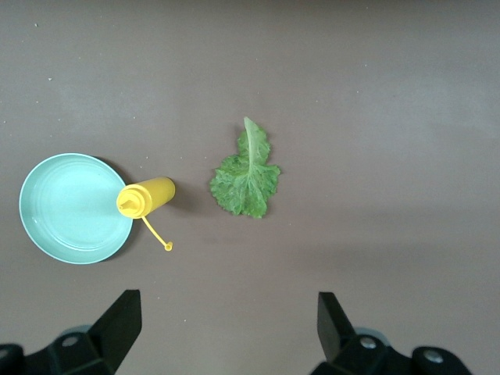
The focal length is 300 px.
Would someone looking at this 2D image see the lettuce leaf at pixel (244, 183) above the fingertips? Yes
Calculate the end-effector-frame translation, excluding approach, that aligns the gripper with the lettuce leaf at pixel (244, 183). Right by 0.0 centimeters, up by 2.6 centimeters
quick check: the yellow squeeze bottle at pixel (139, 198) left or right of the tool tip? Left
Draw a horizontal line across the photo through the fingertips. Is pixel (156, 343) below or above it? Below
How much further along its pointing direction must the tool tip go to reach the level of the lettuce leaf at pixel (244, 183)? 36.9 centimeters
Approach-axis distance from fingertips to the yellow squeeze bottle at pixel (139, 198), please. 23.4 centimeters
